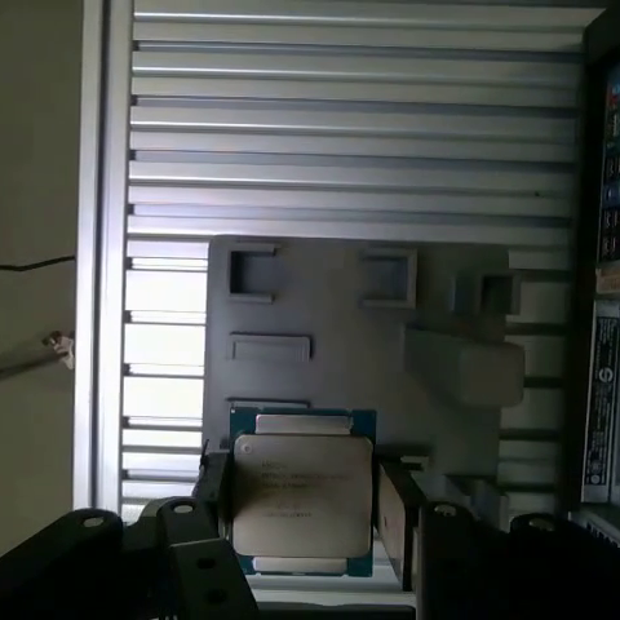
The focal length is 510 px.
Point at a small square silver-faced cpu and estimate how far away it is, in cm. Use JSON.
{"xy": [302, 487], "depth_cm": 15.6}
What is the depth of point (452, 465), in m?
0.374
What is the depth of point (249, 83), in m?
0.372
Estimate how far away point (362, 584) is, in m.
0.386
